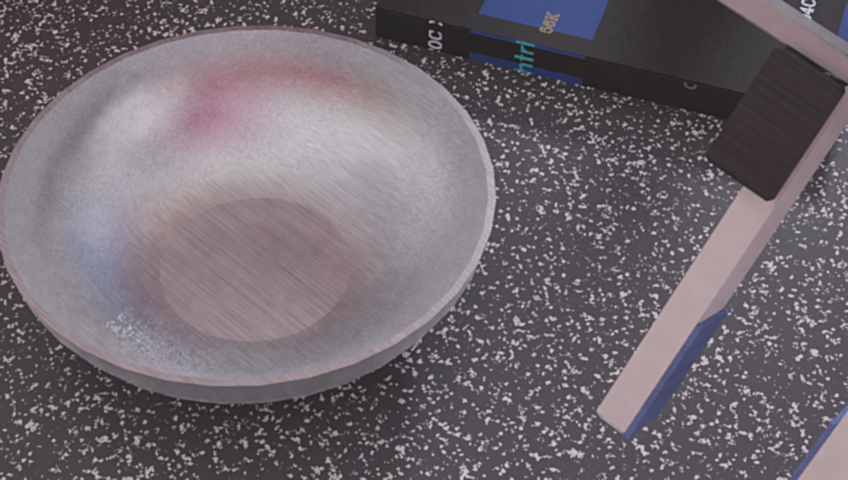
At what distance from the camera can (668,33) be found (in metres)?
0.765

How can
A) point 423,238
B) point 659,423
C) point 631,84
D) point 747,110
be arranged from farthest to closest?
point 631,84 → point 423,238 → point 659,423 → point 747,110

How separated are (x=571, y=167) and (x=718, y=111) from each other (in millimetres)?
76

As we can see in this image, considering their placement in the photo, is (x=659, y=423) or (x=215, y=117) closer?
(x=659, y=423)

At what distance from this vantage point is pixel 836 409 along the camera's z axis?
64.4cm

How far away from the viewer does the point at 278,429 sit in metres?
0.634

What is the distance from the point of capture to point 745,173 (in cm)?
38.6

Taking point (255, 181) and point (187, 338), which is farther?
point (255, 181)

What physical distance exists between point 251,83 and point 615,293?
185 mm

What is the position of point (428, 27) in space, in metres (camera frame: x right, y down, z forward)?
(0.002, -0.100, 0.772)

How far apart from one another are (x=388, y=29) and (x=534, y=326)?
186 mm

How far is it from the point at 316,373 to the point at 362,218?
0.128m

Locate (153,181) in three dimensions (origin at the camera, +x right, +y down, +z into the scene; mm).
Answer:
(-117, -25, 708)

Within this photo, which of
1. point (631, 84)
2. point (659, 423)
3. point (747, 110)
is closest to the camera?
point (747, 110)

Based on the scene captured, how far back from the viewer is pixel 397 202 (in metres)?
0.699

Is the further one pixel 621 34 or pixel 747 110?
pixel 621 34

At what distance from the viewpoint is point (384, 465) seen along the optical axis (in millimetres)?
623

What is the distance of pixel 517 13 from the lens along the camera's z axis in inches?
30.46

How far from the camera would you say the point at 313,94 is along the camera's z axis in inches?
28.41

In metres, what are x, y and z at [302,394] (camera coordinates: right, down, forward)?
(-0.044, 0.057, 0.601)

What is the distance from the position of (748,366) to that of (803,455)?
0.045m

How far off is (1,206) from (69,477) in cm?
10.9

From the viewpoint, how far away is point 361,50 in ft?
2.319
